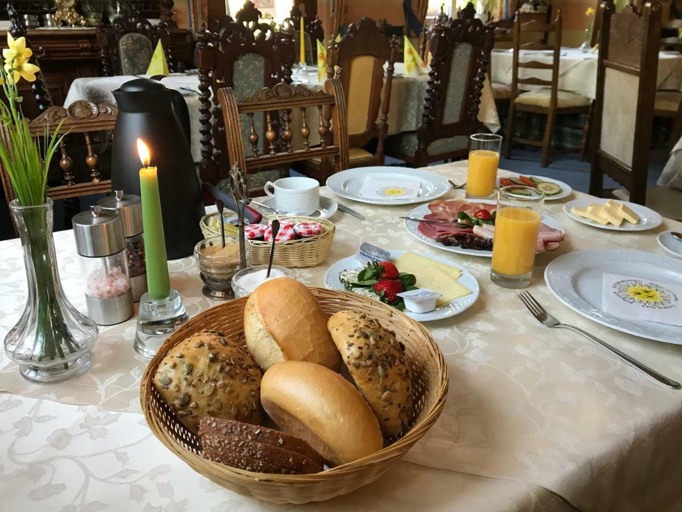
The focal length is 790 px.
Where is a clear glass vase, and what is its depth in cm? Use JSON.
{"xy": [45, 307], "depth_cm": 78.6}
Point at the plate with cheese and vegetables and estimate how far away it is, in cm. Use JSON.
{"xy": [408, 280], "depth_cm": 94.5}
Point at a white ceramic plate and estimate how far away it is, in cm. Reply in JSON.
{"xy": [457, 248], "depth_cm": 108.5}
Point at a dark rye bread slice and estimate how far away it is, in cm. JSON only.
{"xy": [259, 436], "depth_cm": 61.7}
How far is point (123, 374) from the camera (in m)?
0.807
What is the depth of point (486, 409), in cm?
75.9
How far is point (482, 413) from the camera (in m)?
0.753
